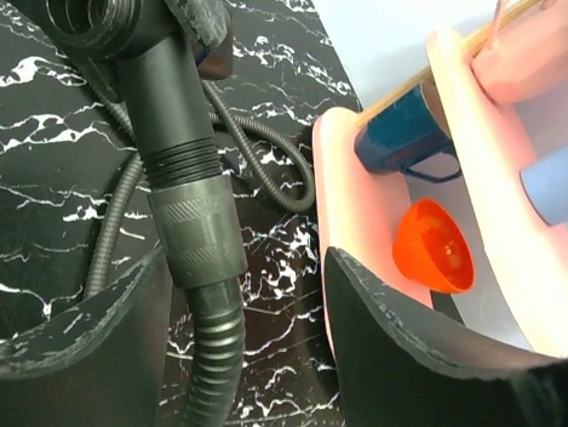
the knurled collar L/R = left
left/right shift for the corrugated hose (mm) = left by 8
